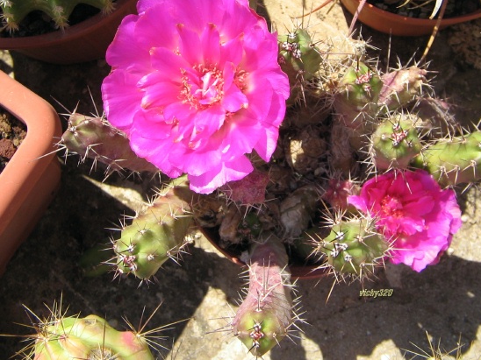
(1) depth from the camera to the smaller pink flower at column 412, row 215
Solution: 15.8 inches
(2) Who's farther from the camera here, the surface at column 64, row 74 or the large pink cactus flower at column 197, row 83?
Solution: the surface at column 64, row 74
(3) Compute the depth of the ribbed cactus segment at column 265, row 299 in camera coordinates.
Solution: 14.5 inches
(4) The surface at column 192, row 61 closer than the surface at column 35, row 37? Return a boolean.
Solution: true
